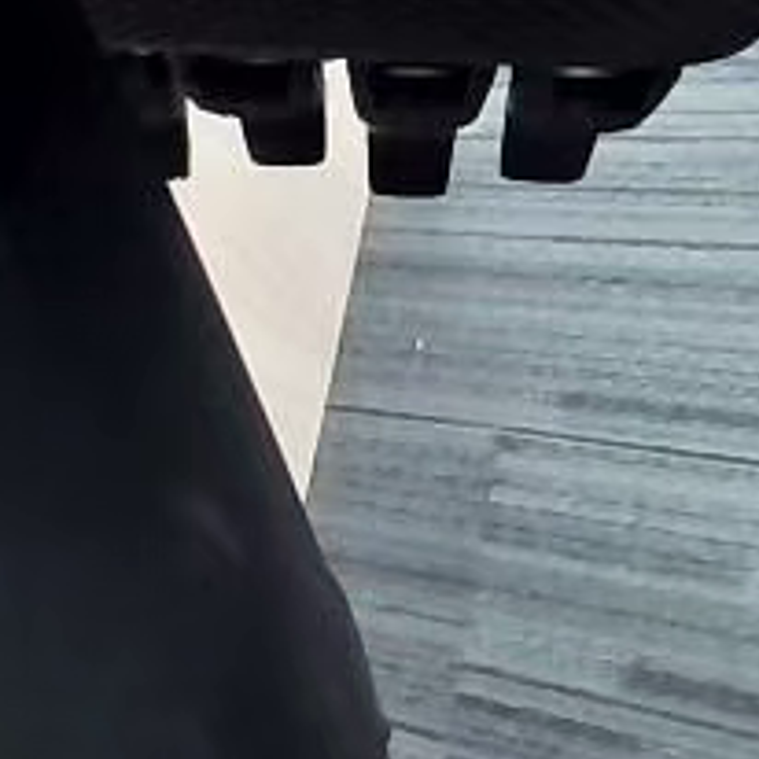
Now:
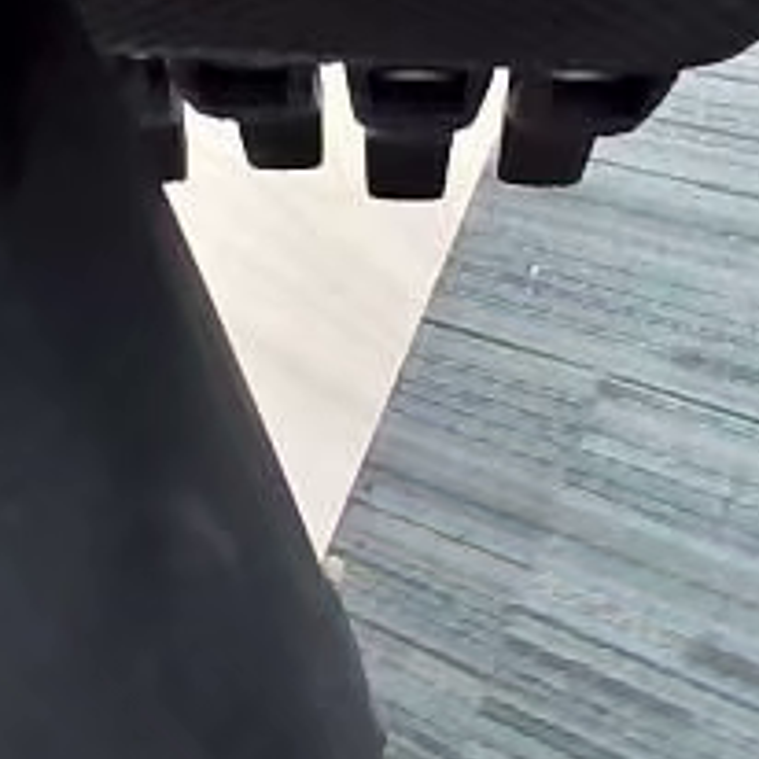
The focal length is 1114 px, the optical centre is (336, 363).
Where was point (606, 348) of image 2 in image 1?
[496, 404]
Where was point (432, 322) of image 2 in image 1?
[336, 407]
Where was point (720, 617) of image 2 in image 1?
[647, 639]
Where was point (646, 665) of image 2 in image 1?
[588, 698]
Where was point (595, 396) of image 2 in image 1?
[494, 450]
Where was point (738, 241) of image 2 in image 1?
[599, 282]
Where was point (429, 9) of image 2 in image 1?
on the gripper
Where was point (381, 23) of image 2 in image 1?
on the gripper
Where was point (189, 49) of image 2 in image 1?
on the gripper
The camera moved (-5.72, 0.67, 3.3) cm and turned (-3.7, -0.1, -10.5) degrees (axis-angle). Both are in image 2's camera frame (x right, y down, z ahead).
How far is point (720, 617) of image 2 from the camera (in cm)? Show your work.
In image 1: (647, 639)
Lens distortion: small
Without the rotation = (647, 639) rotated by (3.7, 0.1, 10.5) degrees = (596, 615)
Disparity in x = 596 - 720 = -124 px
Pixels from centre = 596 - 336 = 260 px
Depth = (focal length * move right - pixels from centre * move ahead) / disparity = (1114 * (-5.72) - 260 * 3.3) / (-124) = (-6372.08 - 858) / (-124) = -7230.08 / (-124) = 58.3 cm
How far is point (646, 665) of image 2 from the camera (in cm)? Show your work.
In image 1: (588, 698)
Lens distortion: small
Without the rotation = (588, 698) rotated by (3.7, 0.1, 10.5) degrees = (528, 661)
Disparity in x = 528 - 646 = -118 px
Pixels from centre = 528 - 336 = 192 px
Depth = (focal length * move right - pixels from centre * move ahead) / disparity = (1114 * (-5.72) - 192 * 3.3) / (-118) = (-6372.08 - 633.6) / (-118) = -7005.68 / (-118) = 59.4 cm
